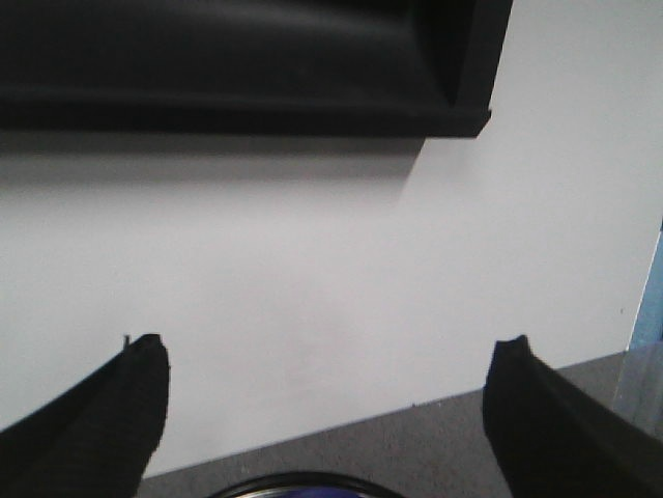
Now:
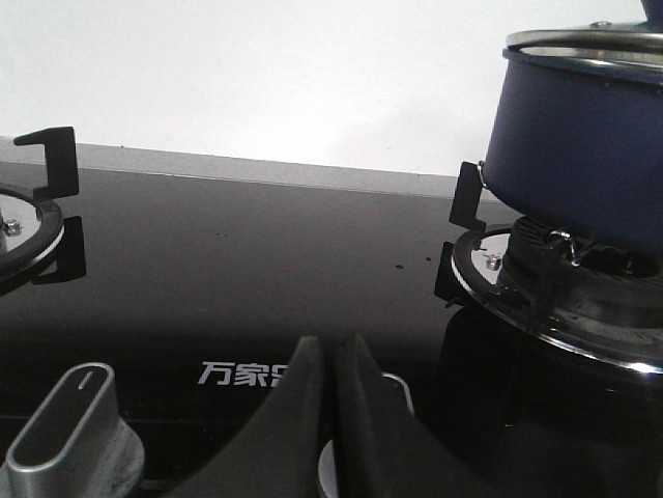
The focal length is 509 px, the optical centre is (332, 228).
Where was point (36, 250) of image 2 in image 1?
out of view
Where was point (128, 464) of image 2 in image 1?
out of view
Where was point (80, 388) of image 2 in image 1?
out of view
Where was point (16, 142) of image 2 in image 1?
out of view
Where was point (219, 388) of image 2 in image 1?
out of view
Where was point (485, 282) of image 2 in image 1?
out of view
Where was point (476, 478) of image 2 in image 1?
on the gripper
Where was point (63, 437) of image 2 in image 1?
out of view
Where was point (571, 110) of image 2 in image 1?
out of view
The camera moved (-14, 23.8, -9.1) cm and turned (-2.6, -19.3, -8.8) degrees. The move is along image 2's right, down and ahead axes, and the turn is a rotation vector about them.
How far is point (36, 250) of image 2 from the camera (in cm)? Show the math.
Same point in image 1: out of view, so can't triangulate
Depth ≈ 30.6 cm
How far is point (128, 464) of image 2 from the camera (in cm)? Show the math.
Same point in image 1: out of view, so can't triangulate
Depth ≈ 16.1 cm
